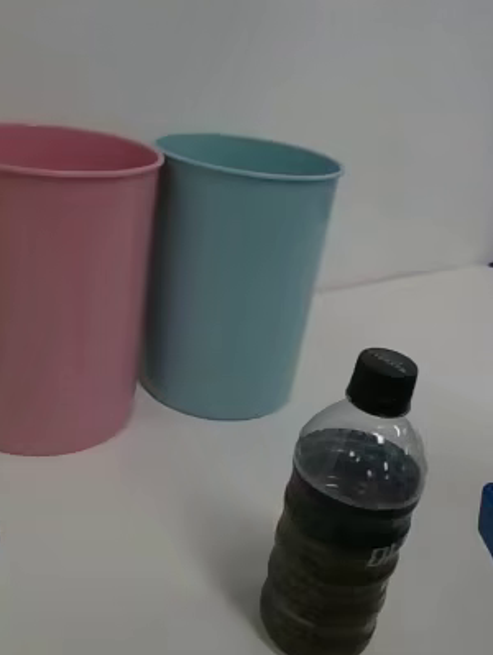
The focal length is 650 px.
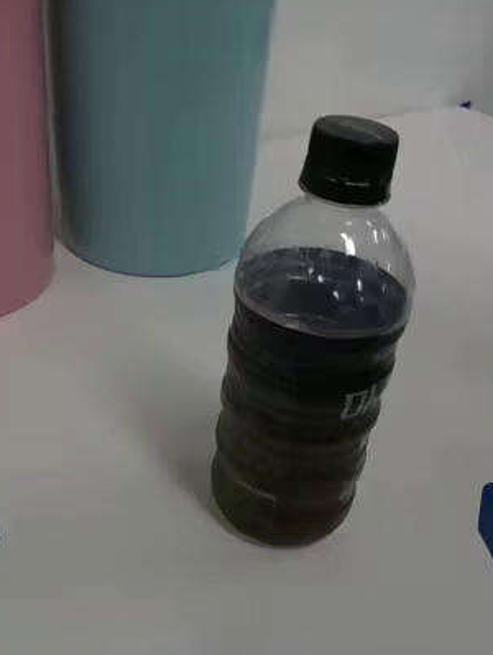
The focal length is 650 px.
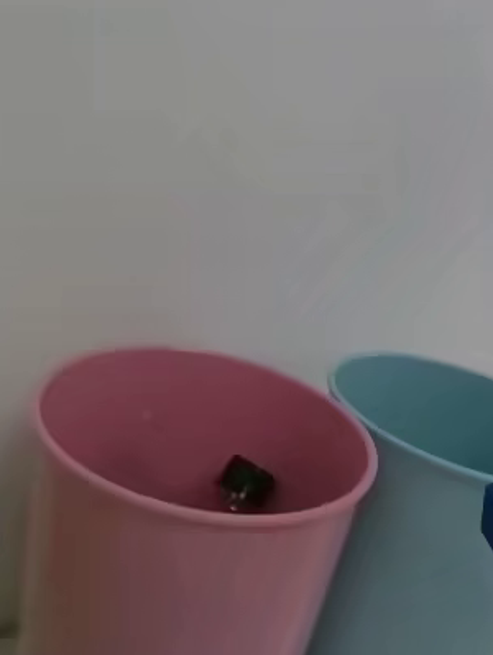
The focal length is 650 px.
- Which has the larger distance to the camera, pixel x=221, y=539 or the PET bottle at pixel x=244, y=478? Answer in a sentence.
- Of pixel x=221, y=539 and the PET bottle at pixel x=244, y=478, the one farther from the camera is the PET bottle at pixel x=244, y=478.
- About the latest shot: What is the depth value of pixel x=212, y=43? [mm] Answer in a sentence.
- Relative to the camera, pixel x=212, y=43 sits at a depth of 345 millimeters.
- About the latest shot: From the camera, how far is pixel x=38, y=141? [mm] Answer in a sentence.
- Pixel x=38, y=141 is at a depth of 318 millimeters.
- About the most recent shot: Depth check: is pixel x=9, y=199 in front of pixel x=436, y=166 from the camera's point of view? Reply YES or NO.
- YES
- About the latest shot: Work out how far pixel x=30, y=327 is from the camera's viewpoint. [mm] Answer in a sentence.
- From the lens, pixel x=30, y=327 is about 356 millimeters away.
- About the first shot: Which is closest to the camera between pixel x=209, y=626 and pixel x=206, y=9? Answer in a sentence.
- Pixel x=209, y=626 and pixel x=206, y=9 differ in depth, and the closer of them is pixel x=209, y=626.
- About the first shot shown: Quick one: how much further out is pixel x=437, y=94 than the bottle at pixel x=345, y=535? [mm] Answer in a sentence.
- The depth gap between the bottle at pixel x=345, y=535 and the farther pixel x=437, y=94 is 511 millimeters.
